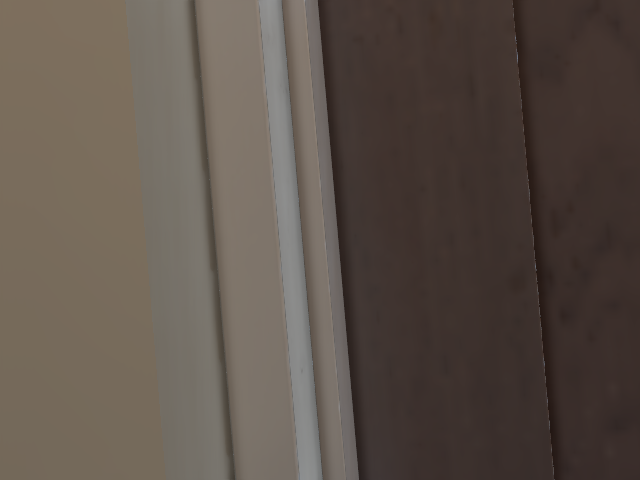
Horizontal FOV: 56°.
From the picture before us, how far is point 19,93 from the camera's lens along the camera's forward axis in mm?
224

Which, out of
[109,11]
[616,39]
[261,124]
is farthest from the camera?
[616,39]

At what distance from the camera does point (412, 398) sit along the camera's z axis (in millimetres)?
307

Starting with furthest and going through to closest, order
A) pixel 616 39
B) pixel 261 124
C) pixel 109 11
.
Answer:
pixel 616 39 > pixel 261 124 > pixel 109 11

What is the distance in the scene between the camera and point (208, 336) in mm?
253

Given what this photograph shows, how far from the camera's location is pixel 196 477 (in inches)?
9.16

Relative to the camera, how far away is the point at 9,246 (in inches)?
8.90

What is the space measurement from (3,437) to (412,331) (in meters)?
0.19

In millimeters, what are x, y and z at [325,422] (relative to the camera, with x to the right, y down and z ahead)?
(3, 87, 287)

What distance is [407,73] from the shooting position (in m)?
0.30

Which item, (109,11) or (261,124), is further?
(261,124)

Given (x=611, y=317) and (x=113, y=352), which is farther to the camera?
(x=611, y=317)

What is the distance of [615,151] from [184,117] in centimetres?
20.6

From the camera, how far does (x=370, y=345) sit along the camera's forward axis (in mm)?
312

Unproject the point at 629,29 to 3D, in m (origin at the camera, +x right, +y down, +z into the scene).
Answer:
(0.150, -0.102, 0.291)

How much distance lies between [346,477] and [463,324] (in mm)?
93

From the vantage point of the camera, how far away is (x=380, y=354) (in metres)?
0.31

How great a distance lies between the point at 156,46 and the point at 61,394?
5.35 inches

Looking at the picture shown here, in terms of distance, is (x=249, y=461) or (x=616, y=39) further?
(x=616, y=39)

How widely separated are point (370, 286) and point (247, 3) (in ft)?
0.49

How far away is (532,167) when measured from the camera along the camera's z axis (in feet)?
0.99

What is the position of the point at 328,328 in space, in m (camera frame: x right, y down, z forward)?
(0.004, 0.042, 0.286)

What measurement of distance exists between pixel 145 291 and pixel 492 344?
172mm
